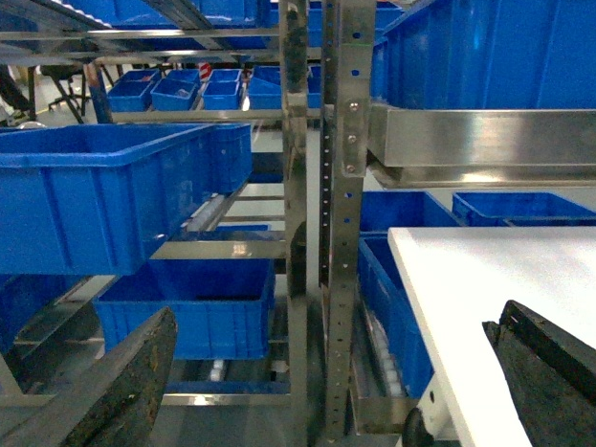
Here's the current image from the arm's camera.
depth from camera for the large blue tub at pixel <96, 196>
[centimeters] 48.9cm.
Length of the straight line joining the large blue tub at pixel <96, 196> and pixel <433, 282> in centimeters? 43.3cm.
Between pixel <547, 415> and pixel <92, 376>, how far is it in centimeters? 9.4cm.
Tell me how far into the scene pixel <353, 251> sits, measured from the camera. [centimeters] 72.9cm.
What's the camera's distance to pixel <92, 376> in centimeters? 7.3cm.
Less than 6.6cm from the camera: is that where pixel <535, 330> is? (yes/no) No.
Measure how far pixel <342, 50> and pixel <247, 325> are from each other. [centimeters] 64.8cm.
